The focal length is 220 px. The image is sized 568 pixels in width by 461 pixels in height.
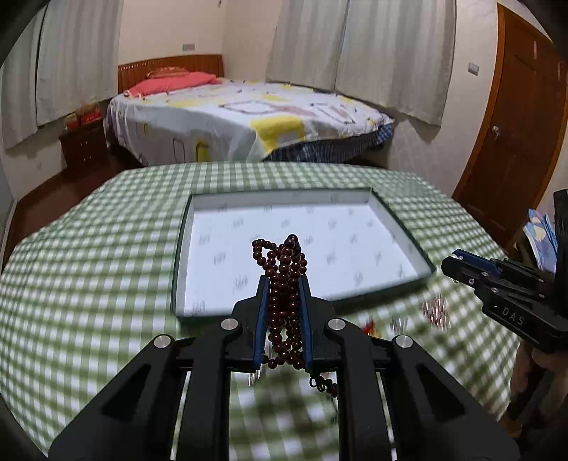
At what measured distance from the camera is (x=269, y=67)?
70.39 inches

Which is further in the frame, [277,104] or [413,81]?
[413,81]

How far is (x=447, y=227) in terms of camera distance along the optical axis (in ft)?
1.305

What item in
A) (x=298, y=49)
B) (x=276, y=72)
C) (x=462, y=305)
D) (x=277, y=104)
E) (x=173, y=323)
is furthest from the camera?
(x=276, y=72)

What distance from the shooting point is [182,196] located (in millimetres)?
399

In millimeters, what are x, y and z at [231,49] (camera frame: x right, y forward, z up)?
(-652, 1976, 2234)

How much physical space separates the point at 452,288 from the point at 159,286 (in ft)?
1.406

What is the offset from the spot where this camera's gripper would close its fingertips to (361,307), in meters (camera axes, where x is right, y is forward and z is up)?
(0.094, 0.111, -0.060)

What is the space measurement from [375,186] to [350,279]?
1.102 ft

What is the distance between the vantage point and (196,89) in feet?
4.618

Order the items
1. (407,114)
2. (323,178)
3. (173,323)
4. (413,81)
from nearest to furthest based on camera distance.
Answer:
1. (173,323)
2. (323,178)
3. (413,81)
4. (407,114)

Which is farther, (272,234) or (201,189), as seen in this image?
(201,189)

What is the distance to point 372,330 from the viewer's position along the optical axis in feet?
0.711

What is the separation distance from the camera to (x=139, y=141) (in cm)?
104.2

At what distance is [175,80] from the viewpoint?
149.0 cm

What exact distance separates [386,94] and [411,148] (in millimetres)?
486

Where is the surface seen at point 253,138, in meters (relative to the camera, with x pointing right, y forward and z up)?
(-0.079, 0.533, 0.237)

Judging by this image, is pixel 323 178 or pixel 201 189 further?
pixel 323 178

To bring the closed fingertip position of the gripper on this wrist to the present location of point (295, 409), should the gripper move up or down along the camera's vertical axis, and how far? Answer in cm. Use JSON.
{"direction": "down", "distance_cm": 12.9}

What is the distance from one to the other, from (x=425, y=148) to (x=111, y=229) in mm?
1917

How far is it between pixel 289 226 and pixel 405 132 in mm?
1654

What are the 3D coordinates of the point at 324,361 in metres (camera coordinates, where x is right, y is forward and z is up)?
(0.014, 0.065, -0.046)

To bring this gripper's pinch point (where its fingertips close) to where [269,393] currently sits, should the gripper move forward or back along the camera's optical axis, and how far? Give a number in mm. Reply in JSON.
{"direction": "forward", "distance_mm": 29}

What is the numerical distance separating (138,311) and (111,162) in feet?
6.963

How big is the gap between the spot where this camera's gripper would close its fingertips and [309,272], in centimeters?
14.9

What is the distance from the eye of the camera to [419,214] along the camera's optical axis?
42.3 cm

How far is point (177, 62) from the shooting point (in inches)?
67.14
